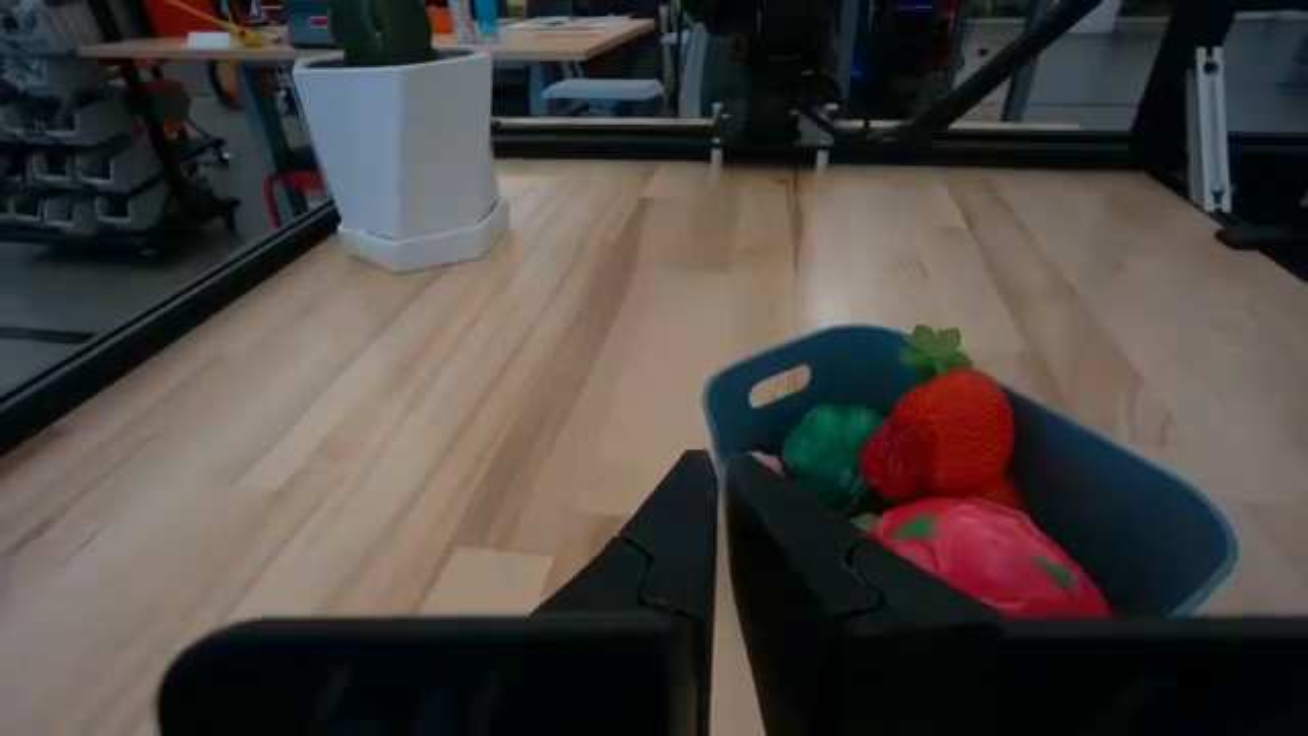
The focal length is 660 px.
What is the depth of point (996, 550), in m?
0.197
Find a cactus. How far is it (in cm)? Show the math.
Location: (383, 31)
Endpoints: (332, 33), (430, 33)
Size in pixels = 430 - 332 = 98 px
Physical size ~ 6.4 cm
Distance = focal length * physical size / size in pixels = 660 * 6.4 / 98 = 43.1 cm
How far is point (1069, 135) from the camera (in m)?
0.677
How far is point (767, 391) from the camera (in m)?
0.295
